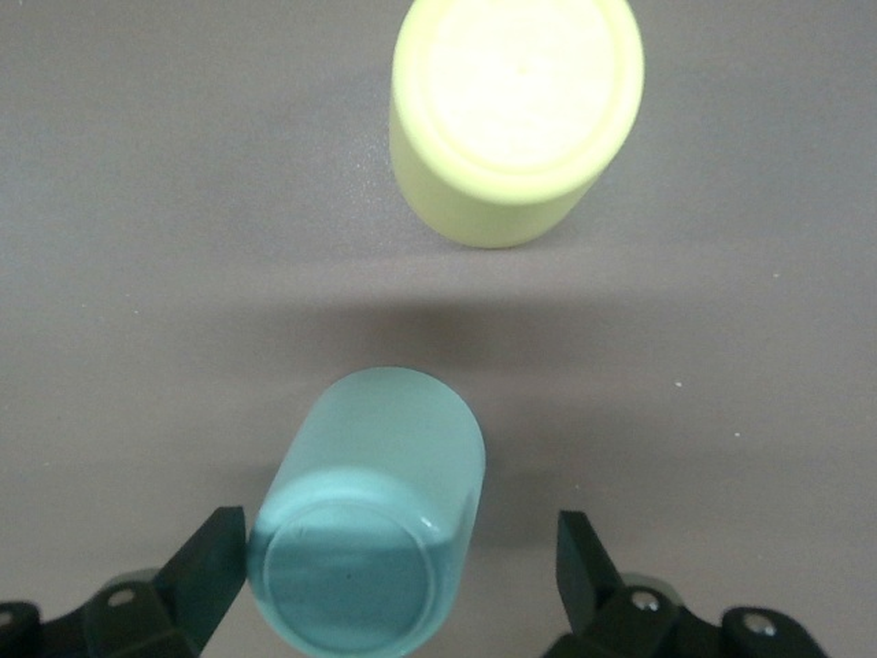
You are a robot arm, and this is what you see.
gap between jaw tips and the yellow cup at x=515, y=99 (m)? Leave out the unit.
0.124

